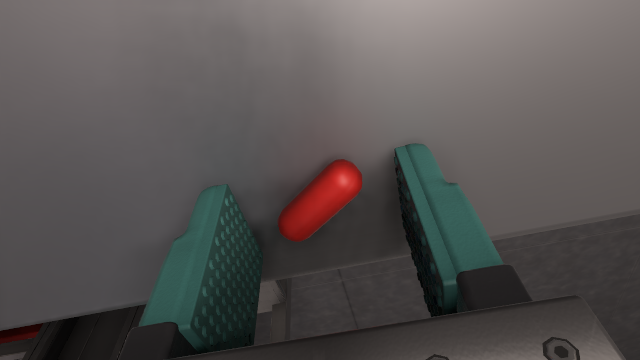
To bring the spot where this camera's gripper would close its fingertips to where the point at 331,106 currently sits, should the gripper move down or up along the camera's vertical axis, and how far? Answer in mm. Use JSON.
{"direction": "up", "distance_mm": 31}

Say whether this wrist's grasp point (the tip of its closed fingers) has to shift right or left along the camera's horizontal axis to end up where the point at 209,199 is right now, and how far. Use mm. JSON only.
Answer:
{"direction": "left", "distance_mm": 35}

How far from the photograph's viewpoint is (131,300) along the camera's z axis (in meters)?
0.161

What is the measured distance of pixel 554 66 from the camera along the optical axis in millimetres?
103

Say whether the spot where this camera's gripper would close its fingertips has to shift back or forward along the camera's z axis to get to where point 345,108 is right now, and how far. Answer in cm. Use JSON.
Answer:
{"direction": "back", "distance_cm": 2.3}

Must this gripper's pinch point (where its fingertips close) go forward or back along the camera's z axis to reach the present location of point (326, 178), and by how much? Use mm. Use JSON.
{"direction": "back", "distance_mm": 19}

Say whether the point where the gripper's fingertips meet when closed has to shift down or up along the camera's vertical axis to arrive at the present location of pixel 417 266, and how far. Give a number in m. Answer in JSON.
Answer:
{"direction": "down", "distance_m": 0.017}

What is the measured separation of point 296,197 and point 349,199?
18mm

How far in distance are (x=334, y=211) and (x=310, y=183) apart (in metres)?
0.012

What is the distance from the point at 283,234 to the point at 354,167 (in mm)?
33

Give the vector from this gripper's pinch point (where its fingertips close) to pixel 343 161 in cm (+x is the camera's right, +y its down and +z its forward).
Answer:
(0.7, -1.5, -1.7)

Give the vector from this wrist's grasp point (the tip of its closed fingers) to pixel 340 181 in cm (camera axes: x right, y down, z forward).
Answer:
(0.6, -0.9, -2.1)

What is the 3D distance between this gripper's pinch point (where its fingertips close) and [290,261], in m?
0.032

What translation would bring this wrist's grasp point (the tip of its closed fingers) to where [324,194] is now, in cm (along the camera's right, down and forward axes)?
(0.1, -0.5, -1.8)

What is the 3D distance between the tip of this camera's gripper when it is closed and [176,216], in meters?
0.052

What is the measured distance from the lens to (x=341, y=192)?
0.111m

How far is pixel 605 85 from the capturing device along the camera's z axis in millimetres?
107

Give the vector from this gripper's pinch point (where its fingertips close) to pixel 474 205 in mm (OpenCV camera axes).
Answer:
(56, 0, 3)

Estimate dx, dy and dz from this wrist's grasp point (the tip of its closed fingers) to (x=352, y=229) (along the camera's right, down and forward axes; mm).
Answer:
(12, 9, 8)

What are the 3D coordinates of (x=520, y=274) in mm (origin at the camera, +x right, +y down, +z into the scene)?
(840, 396, 1548)
